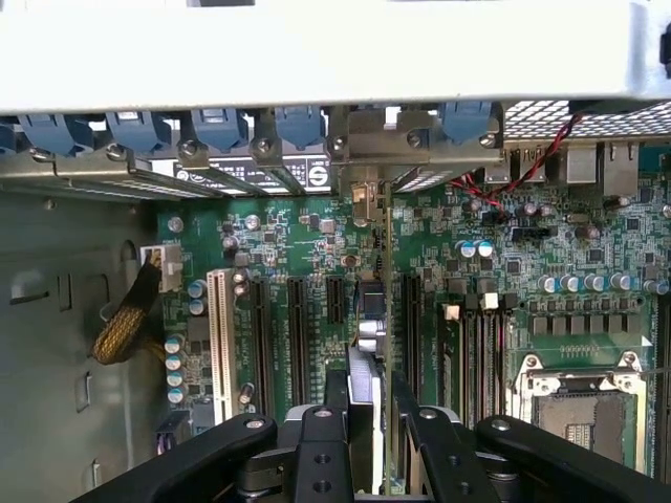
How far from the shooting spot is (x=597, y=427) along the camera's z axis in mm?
230

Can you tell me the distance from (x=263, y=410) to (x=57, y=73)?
0.642ft

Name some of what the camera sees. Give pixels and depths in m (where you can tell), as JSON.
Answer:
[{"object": "gpu", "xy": [372, 319]}, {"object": "processor socket", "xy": [581, 403], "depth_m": 0.228}]

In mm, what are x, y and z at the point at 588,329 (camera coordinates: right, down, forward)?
(138, 40, 223)

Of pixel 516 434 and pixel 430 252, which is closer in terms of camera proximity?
pixel 516 434

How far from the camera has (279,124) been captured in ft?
0.325

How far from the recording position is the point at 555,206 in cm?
22.3

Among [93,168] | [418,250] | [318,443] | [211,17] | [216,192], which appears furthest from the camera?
[418,250]

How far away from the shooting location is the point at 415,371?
0.746ft

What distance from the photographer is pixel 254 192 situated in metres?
0.203

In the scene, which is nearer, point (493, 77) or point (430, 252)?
point (493, 77)

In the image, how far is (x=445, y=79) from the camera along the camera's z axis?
70 mm

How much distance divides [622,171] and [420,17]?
0.568 ft

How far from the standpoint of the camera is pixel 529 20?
6.9 cm

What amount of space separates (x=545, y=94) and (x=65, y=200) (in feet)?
0.542

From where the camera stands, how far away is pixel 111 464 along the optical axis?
186 mm

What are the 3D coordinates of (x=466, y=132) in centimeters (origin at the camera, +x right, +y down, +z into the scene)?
(3.3, -3.1, 10.2)
